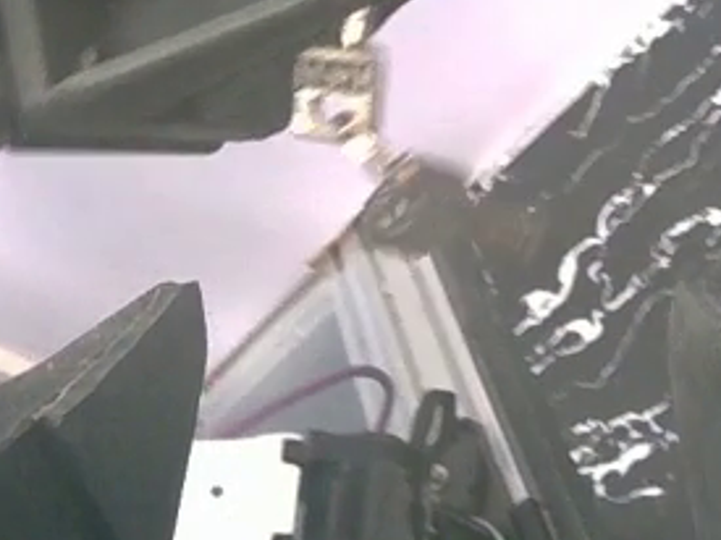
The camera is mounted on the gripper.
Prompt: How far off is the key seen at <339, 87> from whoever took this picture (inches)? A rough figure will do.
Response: approximately 8 in

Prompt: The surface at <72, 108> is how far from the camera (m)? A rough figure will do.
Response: approximately 0.20 m

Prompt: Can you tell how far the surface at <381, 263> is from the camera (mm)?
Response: approximately 836 mm

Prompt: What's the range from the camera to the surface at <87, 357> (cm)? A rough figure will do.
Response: approximately 12 cm

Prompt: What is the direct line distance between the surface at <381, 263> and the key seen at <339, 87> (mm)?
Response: approximately 637 mm

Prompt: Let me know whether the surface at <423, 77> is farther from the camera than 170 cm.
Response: no

